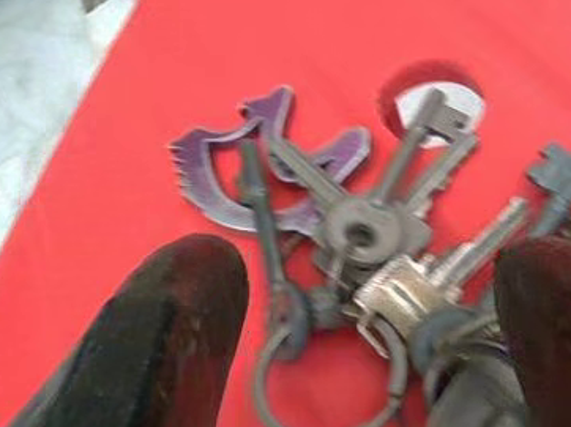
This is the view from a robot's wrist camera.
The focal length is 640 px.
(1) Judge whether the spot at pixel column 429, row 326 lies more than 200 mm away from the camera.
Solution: No
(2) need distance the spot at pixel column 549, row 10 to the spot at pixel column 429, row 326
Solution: 95 mm
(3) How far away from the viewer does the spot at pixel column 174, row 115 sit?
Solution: 211 mm
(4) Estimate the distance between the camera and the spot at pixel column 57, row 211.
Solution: 207 mm
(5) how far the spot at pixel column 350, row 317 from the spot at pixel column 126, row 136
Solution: 106 mm
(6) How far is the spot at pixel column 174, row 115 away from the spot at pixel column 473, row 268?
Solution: 112 mm
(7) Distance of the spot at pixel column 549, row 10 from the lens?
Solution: 169 mm
